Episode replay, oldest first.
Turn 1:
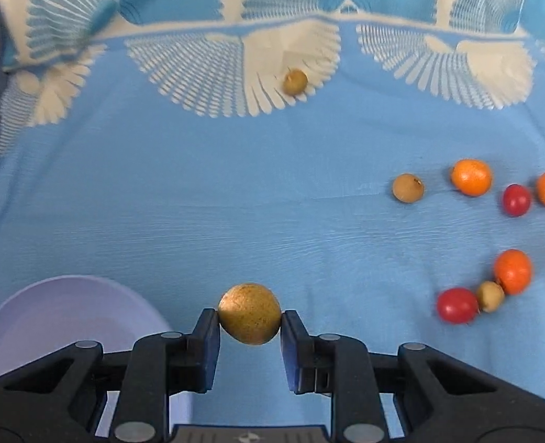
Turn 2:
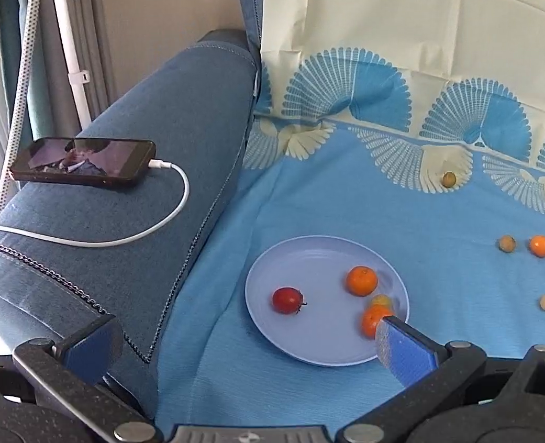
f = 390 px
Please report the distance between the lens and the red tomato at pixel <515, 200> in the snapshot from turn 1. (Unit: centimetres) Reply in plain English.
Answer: Roughly 31 cm.
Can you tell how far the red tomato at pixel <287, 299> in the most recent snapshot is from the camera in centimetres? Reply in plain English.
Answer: The red tomato at pixel <287, 299> in the most recent snapshot sits about 43 cm away.
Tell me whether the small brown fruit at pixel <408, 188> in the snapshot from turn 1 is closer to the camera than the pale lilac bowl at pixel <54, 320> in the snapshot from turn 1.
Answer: No
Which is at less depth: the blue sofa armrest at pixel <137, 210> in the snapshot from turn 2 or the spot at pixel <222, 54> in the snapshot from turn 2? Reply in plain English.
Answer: The blue sofa armrest at pixel <137, 210> in the snapshot from turn 2 is nearer.
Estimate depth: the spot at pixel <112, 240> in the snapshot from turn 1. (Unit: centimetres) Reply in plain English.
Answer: Its depth is about 31 cm.
